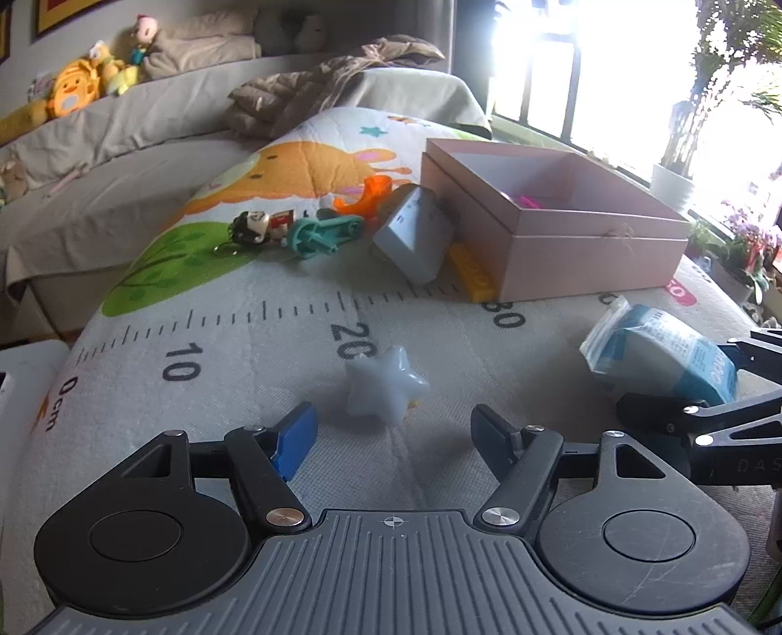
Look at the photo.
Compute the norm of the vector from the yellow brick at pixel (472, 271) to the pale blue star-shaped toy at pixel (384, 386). 0.127 meters
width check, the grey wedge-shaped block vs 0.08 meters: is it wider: No
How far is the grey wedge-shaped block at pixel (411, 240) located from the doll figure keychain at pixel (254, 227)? 0.129 meters
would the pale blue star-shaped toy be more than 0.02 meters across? Yes
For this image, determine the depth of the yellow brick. 0.249 meters
